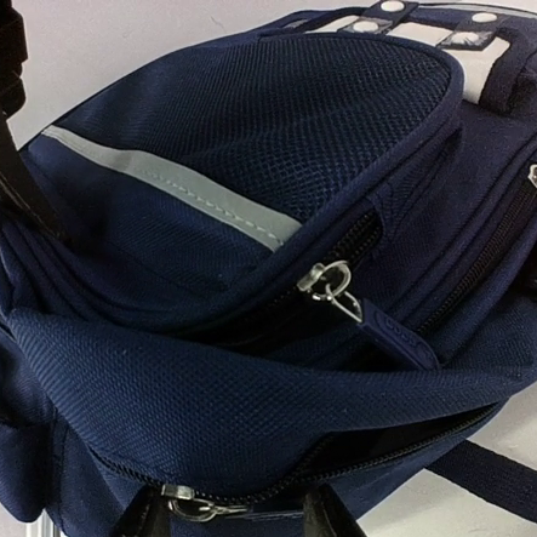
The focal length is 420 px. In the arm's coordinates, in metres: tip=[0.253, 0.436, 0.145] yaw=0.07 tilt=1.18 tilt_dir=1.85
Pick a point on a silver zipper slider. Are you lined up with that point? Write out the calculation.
Silver zipper slider: at (327, 281)
Going straight down, the gripper lands at: (253, 500)
Gap right in the image ≈ 0.031 m
Gap up in the image ≈ 0.041 m
Image right, in the arm's axes = (cos(yaw), sin(yaw)) = (cos(0.07), sin(0.07)) = (0.998, 0.070)
Image up, in the arm's axes = (-sin(yaw), cos(yaw)) = (-0.070, 0.998)
Move = gap right × image right + gap up × image up = 0.031 × (0.998, 0.070) + 0.041 × (-0.070, 0.998) = (0.028, 0.043) m
Target = tip + move = (0.253, 0.436) + (0.028, 0.043) = (0.281, 0.479) m
Length of the move = √(0.028² + 0.043²) = 0.051 m
Lined up (within 0.02 m)? 0.051 ≥ 0.02, so no
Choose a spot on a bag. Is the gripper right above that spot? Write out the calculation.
Bag: at (348, 223)
Going straight down, the gripper lands at: (253, 500)
Gap right in the image ≈ 0.039 m
Gap up in the image ≈ 0.052 m
Image right, in the arm's axes = (cos(yaw), sin(yaw)) = (cos(0.07), sin(0.07)) = (0.998, 0.070)
Image up, in the arm's axes = (-sin(yaw), cos(yaw)) = (-0.070, 0.998)
Move = gap right × image right + gap up × image up = 0.039 × (0.998, 0.070) + 0.052 × (-0.070, 0.998) = (0.035, 0.055) m
Target = tip + move = (0.253, 0.436) + (0.035, 0.055) = (0.288, 0.491) m
Length of the move = √(0.035² + 0.055²) = 0.065 m
Lined up (within 0.02 m)? 0.065 ≥ 0.02, so no
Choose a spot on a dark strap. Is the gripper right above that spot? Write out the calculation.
Dark strap: at (535, 496)
Going straight down, the gripper lands at: (253, 500)
Gap right in the image ≈ 0.091 m
Gap up in the image ≈ -0.002 m
Image right, in the arm's axes = (cos(yaw), sin(yaw)) = (cos(0.07), sin(0.07)) = (0.998, 0.070)
Image up, in the arm's axes = (-sin(yaw), cos(yaw)) = (-0.070, 0.998)
Move = gap right × image right + gap up × image up = 0.091 × (0.998, 0.070) + (-0.002) × (-0.070, 0.998) = (0.091, 0.004) m
Target = tip + move = (0.253, 0.436) + (0.091, 0.004) = (0.344, 0.440) m
Length of the move = √(0.091² + 0.004²) = 0.091 m
Lined up (within 0.02 m)? 0.091 ≥ 0.02, so no
